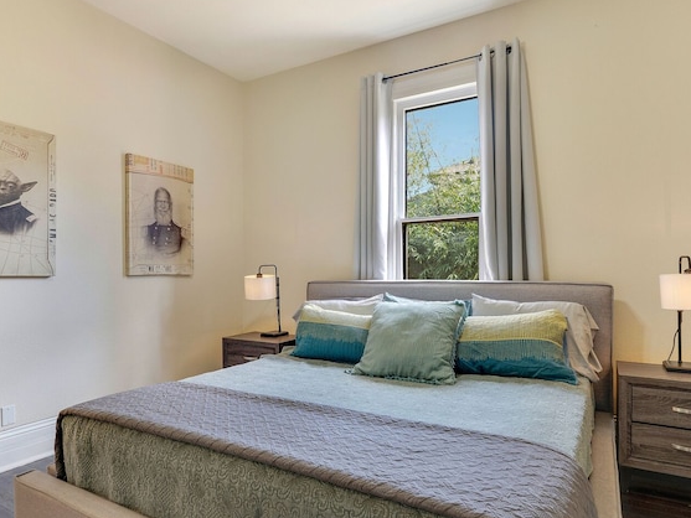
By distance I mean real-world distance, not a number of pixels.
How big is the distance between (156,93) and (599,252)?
324 centimetres

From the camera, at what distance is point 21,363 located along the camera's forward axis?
8.33 feet

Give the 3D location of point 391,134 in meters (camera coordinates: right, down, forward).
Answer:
(0.35, -0.95, 3.44)

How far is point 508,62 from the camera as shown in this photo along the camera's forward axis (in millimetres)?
2970

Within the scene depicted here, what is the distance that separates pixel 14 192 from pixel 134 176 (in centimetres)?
79

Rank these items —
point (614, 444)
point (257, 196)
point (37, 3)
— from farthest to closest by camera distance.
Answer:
point (257, 196) → point (37, 3) → point (614, 444)

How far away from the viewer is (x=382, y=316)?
7.94ft

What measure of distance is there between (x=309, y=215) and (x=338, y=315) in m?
1.37

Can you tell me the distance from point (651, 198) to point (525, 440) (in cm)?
196

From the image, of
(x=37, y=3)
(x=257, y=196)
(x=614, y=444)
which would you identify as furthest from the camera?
(x=257, y=196)

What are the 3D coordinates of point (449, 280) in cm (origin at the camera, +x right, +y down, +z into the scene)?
(70, 15, 304)

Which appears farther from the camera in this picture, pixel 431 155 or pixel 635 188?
pixel 431 155

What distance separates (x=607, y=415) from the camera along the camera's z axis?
8.00ft

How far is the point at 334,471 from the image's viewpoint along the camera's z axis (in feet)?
3.58

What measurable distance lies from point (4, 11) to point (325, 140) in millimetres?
2180

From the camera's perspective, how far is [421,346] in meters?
2.16

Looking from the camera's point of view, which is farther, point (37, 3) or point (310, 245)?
point (310, 245)

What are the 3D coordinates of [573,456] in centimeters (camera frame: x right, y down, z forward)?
(64, 56, 127)

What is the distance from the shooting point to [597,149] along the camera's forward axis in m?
2.74

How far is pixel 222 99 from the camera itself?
396cm

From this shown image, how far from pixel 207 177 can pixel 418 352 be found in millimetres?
2504

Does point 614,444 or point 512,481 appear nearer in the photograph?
point 512,481

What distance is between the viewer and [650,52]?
262 cm
